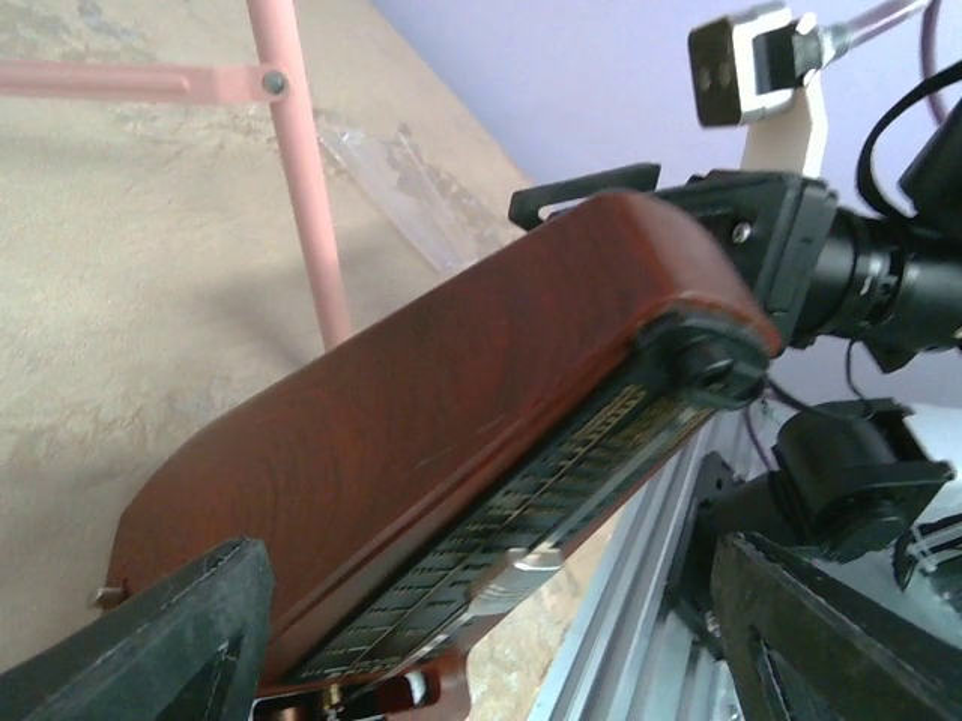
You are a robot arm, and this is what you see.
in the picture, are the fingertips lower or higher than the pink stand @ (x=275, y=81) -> lower
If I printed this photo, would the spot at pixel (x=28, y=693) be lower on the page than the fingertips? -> yes
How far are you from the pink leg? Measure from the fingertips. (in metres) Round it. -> 0.16
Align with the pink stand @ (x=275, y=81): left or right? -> left
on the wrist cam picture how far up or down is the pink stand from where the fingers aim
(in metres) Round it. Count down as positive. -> -0.07
